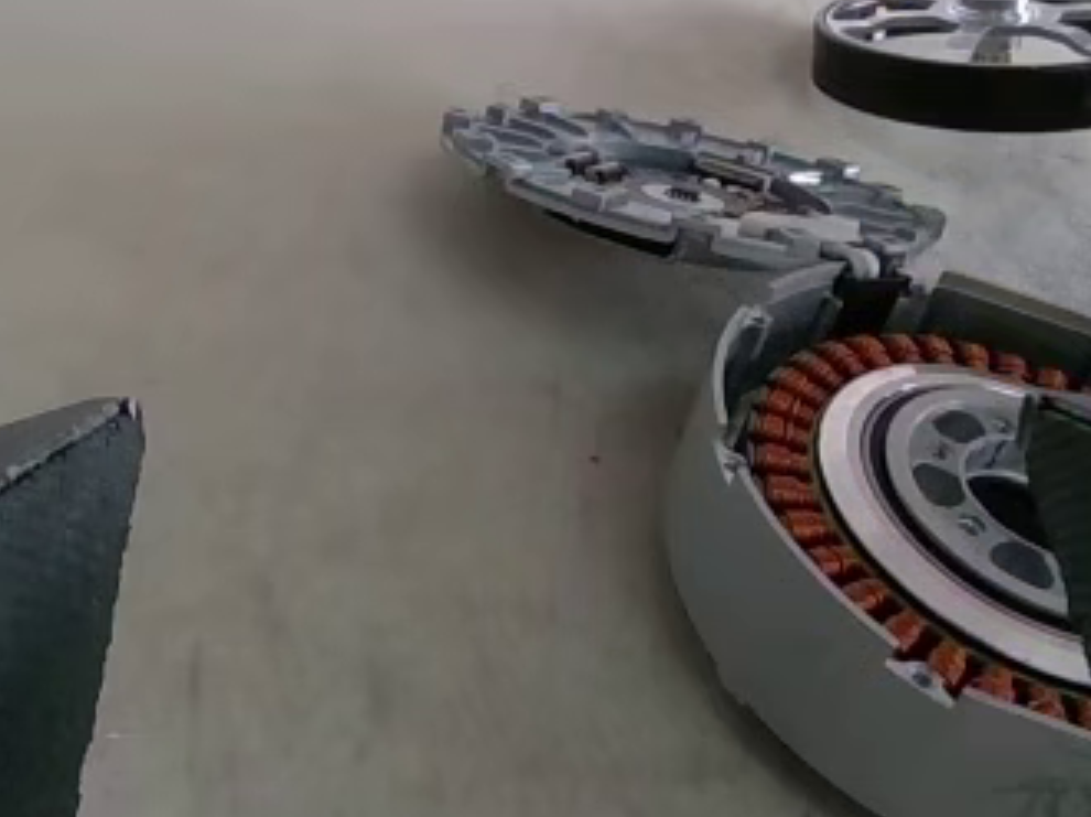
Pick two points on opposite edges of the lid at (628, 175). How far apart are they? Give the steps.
Real size: about 7.5 cm
Endpoints: (445, 125), (917, 254)
Size in the image = sqrt((917 - 445)^2 + (254 - 125)^2) = 489 px
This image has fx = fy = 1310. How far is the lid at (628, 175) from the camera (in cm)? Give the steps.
Distance = focal length * real size / size in the image = 1310 * 7.5 / 489 = 20.1 cm
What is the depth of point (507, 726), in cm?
14.0
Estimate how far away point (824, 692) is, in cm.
13.3
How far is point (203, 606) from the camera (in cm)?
14.5
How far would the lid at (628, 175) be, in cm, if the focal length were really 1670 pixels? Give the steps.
Distance = focal length * real size / size in the image = 1670 * 7.5 / 489 = 25.6 cm
